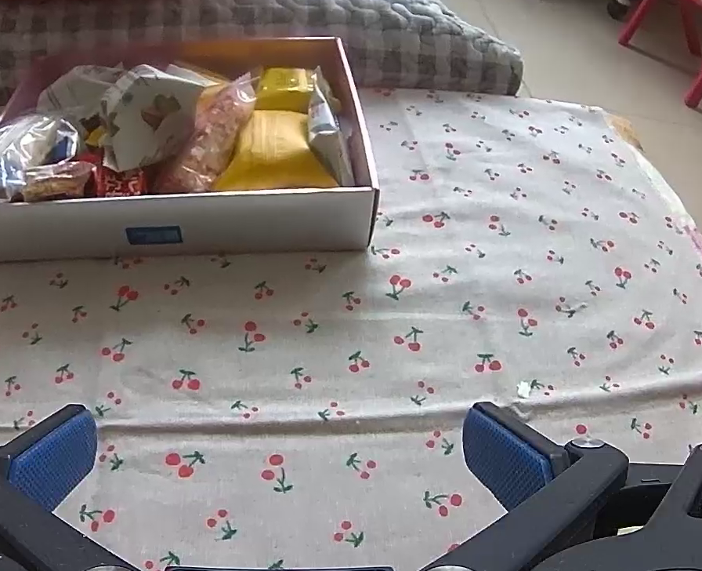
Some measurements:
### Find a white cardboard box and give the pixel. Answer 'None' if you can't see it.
(171, 228)

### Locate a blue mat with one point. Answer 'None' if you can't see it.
None

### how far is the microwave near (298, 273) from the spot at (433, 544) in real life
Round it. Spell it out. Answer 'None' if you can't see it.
None

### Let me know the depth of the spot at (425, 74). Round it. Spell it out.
Forty-eight centimetres.

